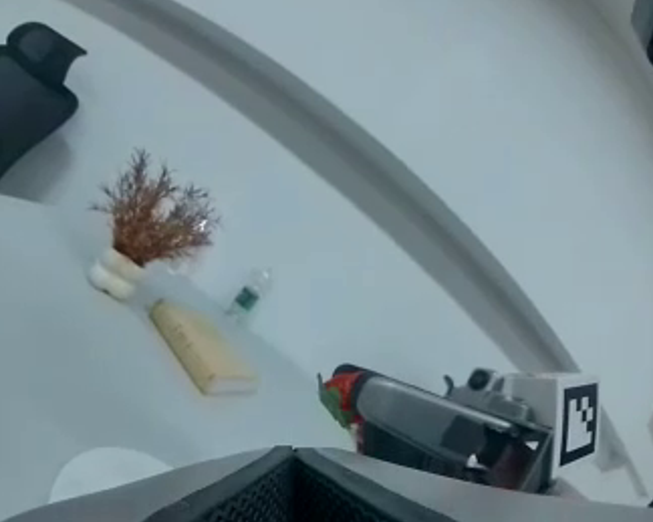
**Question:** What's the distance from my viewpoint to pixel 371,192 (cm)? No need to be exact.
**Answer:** ~108 centimetres

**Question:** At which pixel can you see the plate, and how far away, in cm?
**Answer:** 105,476, 18 centimetres

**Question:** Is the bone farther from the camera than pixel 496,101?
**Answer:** No bone in view, so I can't say.

